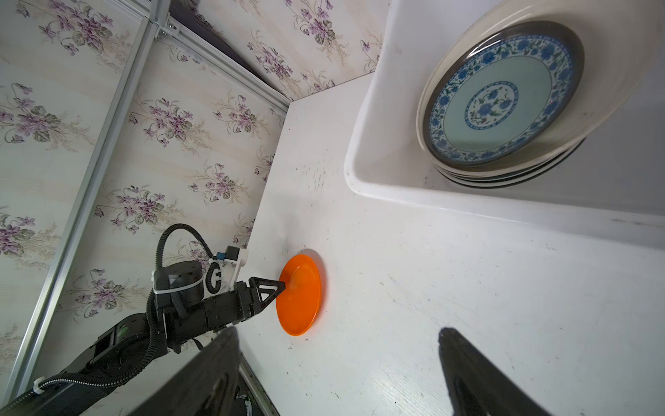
**Question:** Tell me the horizontal and vertical moves to align the end effector with the wider cream plate @ x=593, y=119. In inches, please. Tell me briefly.
**Answer:** 8.4 inches right and 2.4 inches up should do it.

**Question:** Tell me the horizontal and vertical moves to align the end effector with the teal patterned plate @ x=499, y=104. In inches, please. Tell me briefly.
**Answer:** 7.2 inches right and 2.6 inches up should do it.

**Question:** In this picture, the orange plate @ x=300, y=295 is left of the gripper or right? Tell me briefly.
**Answer:** Left, no doubt.

**Question:** How far forward must the end effector still travel before its fingertips come level with the orange plate @ x=300, y=295 (inches)? Tell me briefly.
**Answer:** Estimated 12.0 inches.

**Question:** How far must you still advance to be level with the wider cream plate @ x=593, y=119 (inches)? Tell me briefly.
**Answer:** The wider cream plate @ x=593, y=119 is 5.4 inches ahead.

